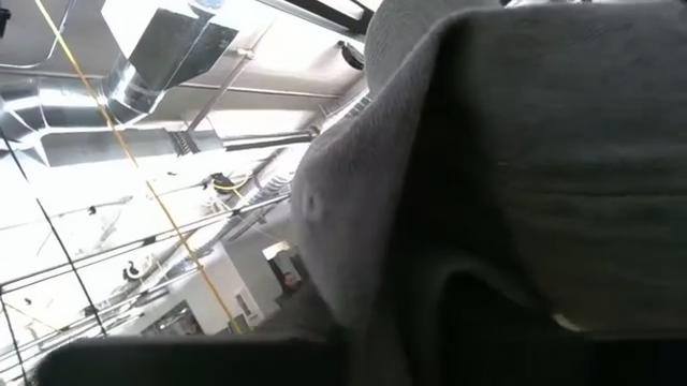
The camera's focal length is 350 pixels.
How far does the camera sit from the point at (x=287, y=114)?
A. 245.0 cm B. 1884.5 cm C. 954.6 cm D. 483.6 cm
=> D
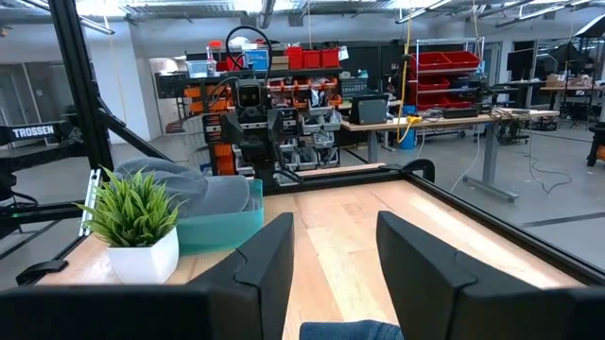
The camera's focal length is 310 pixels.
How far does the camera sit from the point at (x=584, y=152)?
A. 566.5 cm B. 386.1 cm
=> B
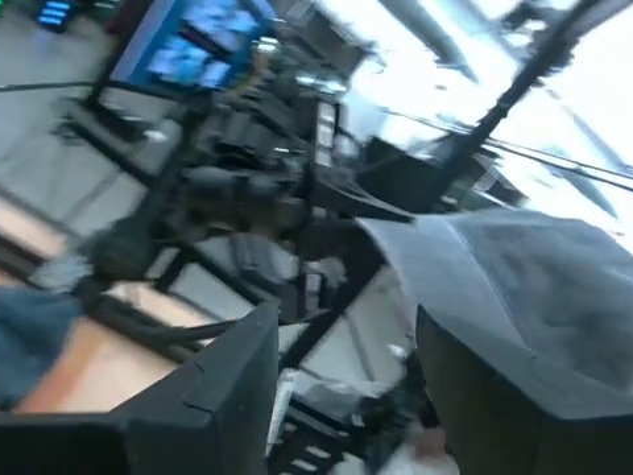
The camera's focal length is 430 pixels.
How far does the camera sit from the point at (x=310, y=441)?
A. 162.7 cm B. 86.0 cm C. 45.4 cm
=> B
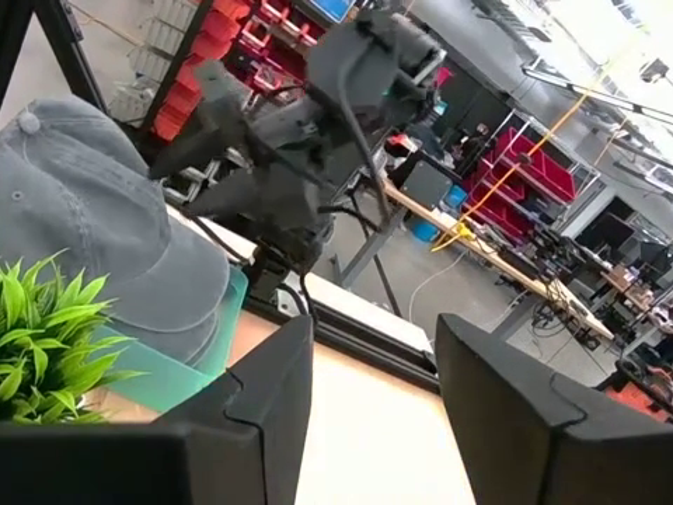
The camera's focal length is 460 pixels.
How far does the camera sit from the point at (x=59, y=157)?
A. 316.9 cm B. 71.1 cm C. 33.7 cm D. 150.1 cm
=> C
